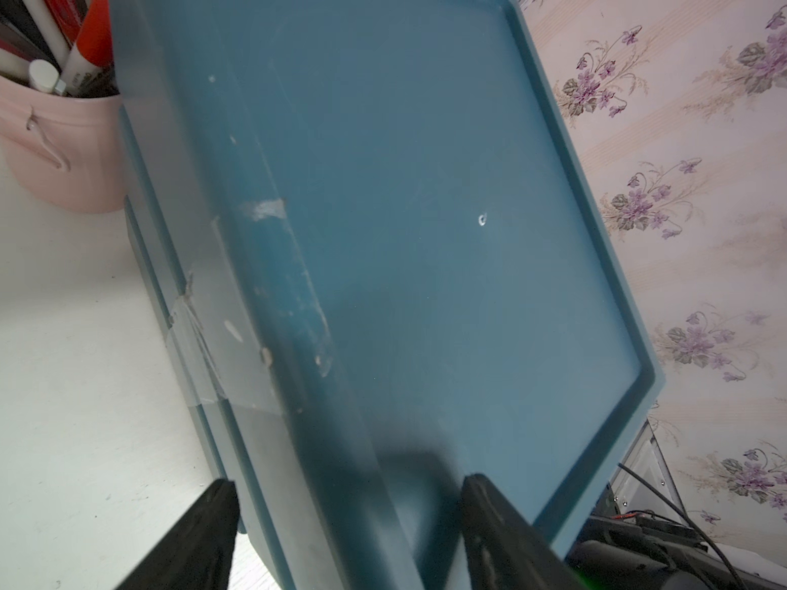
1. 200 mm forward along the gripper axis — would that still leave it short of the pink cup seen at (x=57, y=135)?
no
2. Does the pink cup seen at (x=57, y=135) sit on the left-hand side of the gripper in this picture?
yes
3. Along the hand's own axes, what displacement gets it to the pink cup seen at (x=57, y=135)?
left by 152 mm, then up by 80 mm, then forward by 131 mm
